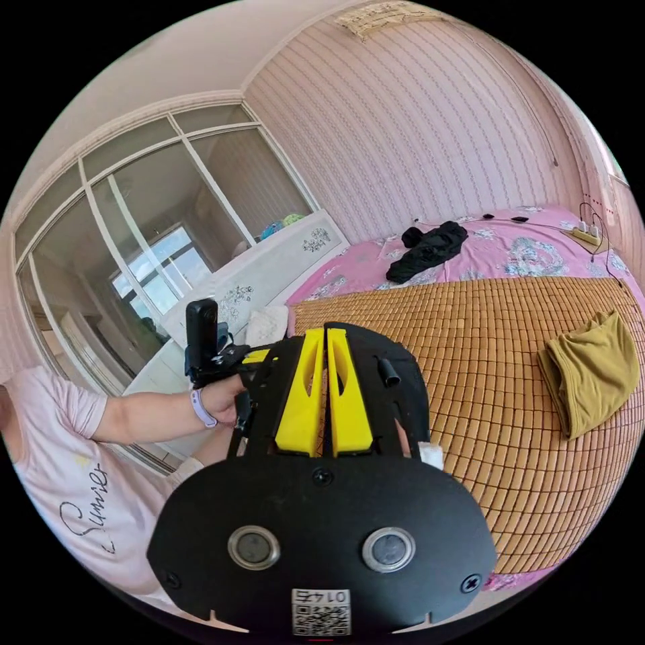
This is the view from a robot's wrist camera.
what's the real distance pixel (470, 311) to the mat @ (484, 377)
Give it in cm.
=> ~26 centimeters
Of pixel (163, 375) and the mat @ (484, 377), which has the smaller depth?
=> The mat @ (484, 377)
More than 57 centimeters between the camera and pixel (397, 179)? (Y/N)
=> Y
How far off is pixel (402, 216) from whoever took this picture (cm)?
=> ~155 centimeters
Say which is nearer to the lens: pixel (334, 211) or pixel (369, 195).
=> Pixel (369, 195)
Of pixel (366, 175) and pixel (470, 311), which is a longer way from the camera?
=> Pixel (366, 175)
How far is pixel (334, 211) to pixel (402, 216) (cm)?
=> ~79 centimeters
